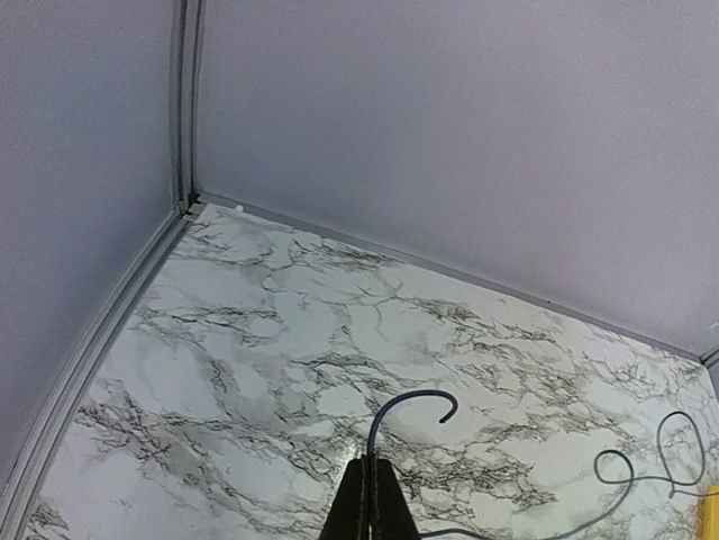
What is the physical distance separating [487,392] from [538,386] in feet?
0.298

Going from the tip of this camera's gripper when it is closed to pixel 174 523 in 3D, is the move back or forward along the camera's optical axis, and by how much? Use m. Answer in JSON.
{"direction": "forward", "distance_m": 0.171}

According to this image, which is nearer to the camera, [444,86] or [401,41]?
[401,41]

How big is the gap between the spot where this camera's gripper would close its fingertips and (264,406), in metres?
0.306

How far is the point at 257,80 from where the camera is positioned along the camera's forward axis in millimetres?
430

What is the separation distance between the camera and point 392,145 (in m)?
0.473

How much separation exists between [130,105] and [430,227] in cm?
44.2

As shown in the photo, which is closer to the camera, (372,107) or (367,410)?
(367,410)

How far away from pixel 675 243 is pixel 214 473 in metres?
0.724

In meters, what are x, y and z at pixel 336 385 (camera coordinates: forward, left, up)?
(0.407, 0.033, -0.118)

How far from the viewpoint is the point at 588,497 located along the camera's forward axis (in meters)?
0.375

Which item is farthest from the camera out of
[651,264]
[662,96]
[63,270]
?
[651,264]

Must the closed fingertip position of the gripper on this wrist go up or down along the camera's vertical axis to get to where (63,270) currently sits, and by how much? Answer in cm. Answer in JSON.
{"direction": "up", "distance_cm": 6.1}

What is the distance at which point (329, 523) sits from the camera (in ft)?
0.207

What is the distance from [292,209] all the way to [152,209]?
216mm

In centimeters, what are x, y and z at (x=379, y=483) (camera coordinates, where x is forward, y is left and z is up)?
(7.7, -0.3, -4.6)

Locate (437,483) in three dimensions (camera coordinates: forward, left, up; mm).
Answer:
(358, -75, -217)

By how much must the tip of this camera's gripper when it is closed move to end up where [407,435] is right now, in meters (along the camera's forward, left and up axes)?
(0.294, -0.043, -0.118)

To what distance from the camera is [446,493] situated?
1.156 feet

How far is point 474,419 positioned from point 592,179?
35.7 cm

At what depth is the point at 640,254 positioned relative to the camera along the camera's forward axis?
1.692 feet

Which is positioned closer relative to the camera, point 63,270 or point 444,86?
point 63,270

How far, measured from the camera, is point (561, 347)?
1.778 ft

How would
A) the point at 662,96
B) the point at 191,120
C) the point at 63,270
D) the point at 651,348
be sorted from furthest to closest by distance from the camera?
1. the point at 651,348
2. the point at 191,120
3. the point at 662,96
4. the point at 63,270

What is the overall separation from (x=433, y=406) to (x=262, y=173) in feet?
1.302

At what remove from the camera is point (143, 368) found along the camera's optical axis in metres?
0.352

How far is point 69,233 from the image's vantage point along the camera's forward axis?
0.319m
